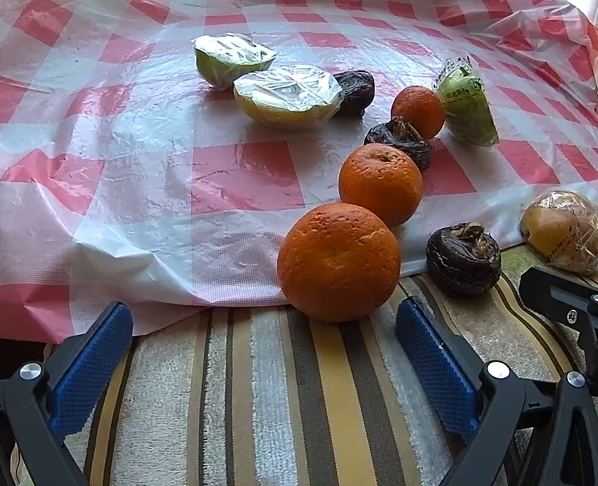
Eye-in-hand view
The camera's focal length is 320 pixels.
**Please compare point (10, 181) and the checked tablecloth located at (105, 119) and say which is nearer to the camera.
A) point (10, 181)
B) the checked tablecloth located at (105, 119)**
A

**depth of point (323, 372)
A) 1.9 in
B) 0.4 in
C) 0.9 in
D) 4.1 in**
D

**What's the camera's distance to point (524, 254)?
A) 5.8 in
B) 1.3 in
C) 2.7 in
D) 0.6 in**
A

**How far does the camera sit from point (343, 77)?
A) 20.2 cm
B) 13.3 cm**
A

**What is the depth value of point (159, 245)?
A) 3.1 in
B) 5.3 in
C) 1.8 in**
B

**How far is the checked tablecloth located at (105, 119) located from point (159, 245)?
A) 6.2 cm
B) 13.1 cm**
B

